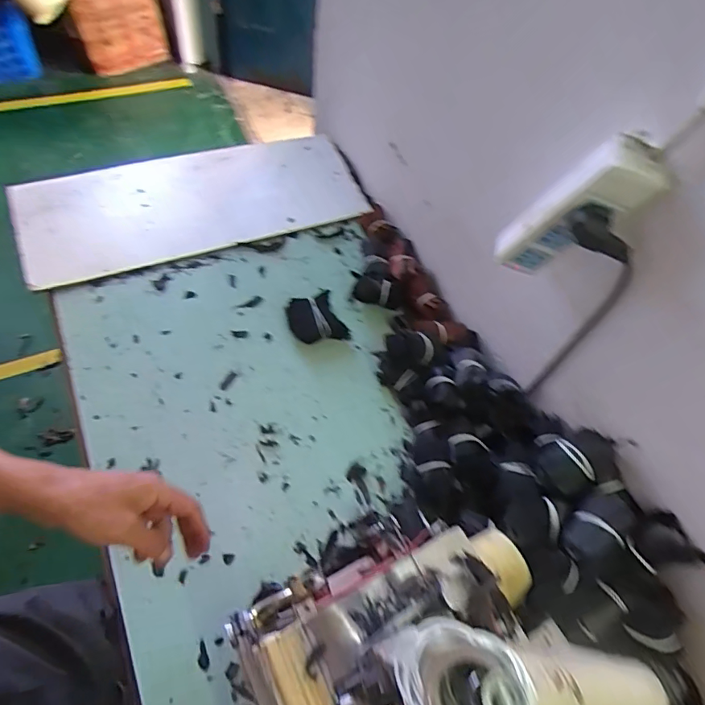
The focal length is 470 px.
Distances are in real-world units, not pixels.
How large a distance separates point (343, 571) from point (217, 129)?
1.82m

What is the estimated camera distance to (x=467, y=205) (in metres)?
0.83

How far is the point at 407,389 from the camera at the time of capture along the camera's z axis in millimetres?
656

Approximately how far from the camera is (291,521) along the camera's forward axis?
1.878 ft

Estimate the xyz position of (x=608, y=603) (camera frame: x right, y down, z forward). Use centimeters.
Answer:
(26.4, 25.9, 48.6)

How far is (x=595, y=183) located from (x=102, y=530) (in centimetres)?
48.5

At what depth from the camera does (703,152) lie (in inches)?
13.76

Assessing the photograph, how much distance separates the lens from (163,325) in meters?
0.67

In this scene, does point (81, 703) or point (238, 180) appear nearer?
point (81, 703)

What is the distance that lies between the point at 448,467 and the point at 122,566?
0.39 m

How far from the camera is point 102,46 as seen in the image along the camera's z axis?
1948 millimetres

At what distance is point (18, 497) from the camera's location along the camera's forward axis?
0.36m

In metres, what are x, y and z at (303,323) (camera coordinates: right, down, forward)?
(-0.072, -0.042, 0.693)

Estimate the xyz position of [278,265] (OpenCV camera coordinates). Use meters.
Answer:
(-0.120, -0.140, 0.758)

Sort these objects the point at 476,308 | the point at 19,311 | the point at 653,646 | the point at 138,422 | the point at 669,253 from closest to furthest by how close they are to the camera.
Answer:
the point at 669,253 → the point at 653,646 → the point at 138,422 → the point at 476,308 → the point at 19,311

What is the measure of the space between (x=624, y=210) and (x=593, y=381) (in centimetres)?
20.0

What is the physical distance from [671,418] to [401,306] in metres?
0.39

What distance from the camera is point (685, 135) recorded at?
0.35m

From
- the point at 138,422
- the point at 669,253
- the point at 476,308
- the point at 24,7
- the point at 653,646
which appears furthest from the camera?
the point at 24,7

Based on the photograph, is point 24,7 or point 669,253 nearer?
point 669,253

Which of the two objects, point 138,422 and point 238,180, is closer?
point 138,422

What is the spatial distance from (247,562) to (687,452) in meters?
0.49

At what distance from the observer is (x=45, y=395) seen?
134.5 cm
